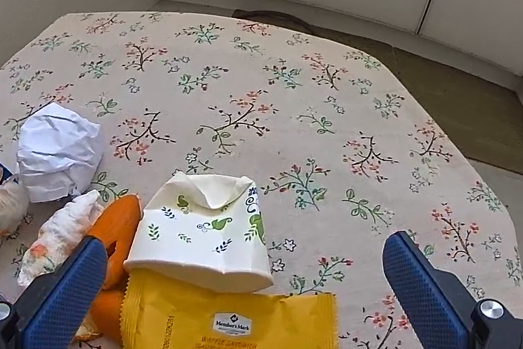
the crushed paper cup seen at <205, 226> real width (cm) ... 7.7
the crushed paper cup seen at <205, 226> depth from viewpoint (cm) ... 21.0
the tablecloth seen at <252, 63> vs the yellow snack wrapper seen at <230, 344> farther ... tablecloth
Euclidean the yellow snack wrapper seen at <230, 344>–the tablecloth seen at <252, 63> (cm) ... 27.1
